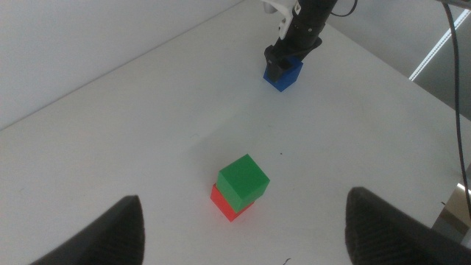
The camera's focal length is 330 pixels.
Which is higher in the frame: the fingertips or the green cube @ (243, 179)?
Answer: the green cube @ (243, 179)
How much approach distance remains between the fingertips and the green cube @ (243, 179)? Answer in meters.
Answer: ~0.284m
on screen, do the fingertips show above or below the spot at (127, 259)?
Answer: above
